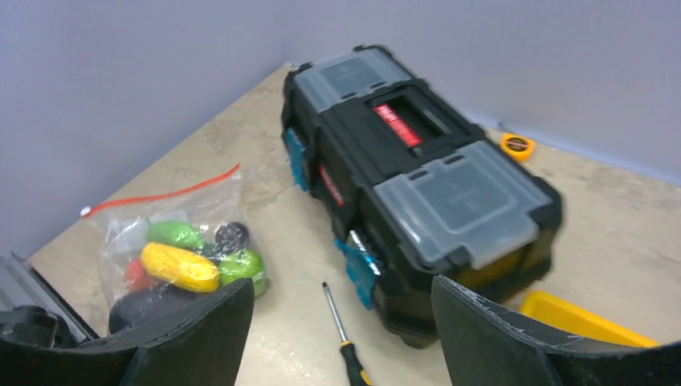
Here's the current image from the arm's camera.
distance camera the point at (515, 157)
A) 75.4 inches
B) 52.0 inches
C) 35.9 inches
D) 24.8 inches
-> D
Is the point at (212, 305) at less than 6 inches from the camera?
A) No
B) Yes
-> B
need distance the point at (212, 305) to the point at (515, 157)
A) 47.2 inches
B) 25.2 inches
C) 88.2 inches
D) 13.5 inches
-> B
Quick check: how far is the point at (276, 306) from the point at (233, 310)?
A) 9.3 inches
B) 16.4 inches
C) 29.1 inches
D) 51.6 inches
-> B
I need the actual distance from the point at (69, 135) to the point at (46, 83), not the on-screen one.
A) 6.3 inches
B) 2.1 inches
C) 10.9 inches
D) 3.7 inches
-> D
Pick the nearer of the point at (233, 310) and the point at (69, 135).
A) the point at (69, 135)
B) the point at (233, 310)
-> B
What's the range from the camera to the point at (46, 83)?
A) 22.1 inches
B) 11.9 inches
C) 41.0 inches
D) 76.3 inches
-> A
